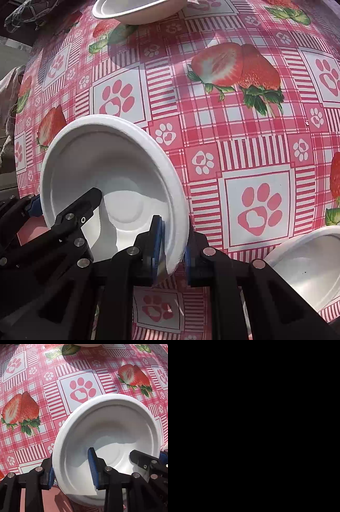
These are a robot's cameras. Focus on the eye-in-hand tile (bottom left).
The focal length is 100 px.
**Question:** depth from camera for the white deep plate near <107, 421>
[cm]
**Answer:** about 12.7 centimetres

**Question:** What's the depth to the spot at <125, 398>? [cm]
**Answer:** about 10.1 centimetres

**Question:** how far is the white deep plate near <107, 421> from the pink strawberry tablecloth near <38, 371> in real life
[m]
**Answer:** about 0.185 metres

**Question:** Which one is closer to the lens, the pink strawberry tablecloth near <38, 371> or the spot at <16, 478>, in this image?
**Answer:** the spot at <16, 478>

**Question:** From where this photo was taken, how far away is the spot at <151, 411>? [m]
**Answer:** about 0.205 metres

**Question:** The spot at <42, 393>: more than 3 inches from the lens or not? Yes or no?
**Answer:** yes

